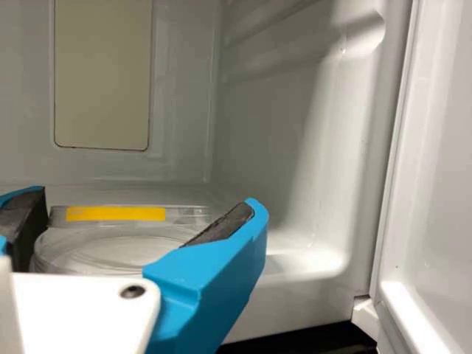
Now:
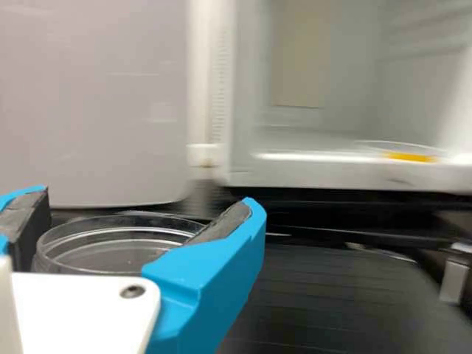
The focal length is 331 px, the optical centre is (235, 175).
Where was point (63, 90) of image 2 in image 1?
out of view
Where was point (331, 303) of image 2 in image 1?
out of view
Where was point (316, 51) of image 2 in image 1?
[130, 61]
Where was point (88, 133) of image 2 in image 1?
out of view
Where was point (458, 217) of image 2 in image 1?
out of view
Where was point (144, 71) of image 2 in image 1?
out of view
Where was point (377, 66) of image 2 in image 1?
[222, 87]
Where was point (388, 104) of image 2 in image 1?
[234, 142]
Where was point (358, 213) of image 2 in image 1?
out of view
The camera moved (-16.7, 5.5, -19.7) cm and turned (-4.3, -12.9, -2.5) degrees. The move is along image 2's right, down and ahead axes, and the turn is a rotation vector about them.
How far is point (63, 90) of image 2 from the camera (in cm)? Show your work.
In image 1: out of view, so can't triangulate
Depth ≈ 32.8 cm
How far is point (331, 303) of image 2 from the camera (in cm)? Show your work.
In image 1: out of view, so can't triangulate
Depth ≈ 23.3 cm
